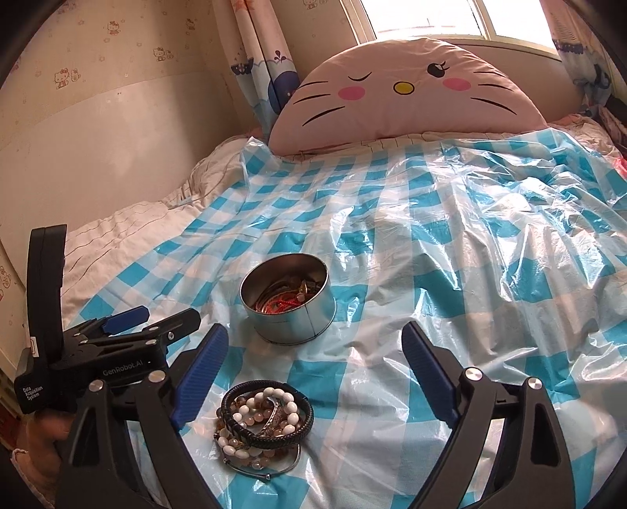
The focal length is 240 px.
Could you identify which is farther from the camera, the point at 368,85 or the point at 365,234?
the point at 368,85

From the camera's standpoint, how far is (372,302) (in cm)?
25.7

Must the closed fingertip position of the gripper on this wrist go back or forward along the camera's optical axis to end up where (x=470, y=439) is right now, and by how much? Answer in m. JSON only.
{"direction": "back", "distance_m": 0.088}

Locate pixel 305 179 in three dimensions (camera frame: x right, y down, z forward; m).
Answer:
(-0.032, -0.263, 0.726)

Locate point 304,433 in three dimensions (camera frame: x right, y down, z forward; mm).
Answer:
(-8, 119, 138)

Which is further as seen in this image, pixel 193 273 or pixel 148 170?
pixel 148 170

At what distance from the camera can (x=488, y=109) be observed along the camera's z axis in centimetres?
51.8

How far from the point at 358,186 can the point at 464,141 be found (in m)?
0.38

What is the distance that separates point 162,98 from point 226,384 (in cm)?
114.9

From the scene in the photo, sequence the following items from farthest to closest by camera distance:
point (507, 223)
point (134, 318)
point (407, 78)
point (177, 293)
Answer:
point (407, 78) > point (177, 293) > point (507, 223) > point (134, 318)

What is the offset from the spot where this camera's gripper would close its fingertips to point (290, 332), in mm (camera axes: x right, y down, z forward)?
(-26, 32, 100)

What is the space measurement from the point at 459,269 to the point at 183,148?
43.47 inches

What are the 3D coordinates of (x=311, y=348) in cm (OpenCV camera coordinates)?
(-0.3, 8.5, 23.0)

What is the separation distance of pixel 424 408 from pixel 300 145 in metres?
0.95

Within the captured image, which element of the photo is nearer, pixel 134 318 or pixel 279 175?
pixel 134 318

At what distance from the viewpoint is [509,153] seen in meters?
0.44

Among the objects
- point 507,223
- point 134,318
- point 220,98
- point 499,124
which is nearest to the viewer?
point 134,318

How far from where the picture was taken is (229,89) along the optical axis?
106.1 cm

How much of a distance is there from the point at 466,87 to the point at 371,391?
2.986ft

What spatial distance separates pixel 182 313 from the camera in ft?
0.54

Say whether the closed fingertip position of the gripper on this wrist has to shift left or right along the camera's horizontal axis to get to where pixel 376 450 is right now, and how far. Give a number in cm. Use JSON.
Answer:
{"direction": "right", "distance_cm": 3.9}

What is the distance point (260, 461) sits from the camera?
0.414 feet

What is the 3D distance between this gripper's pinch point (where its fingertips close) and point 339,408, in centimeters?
8.8

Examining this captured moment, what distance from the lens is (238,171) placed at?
73.3 centimetres

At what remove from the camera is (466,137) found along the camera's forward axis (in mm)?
586

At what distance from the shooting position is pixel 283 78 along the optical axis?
83.0 centimetres
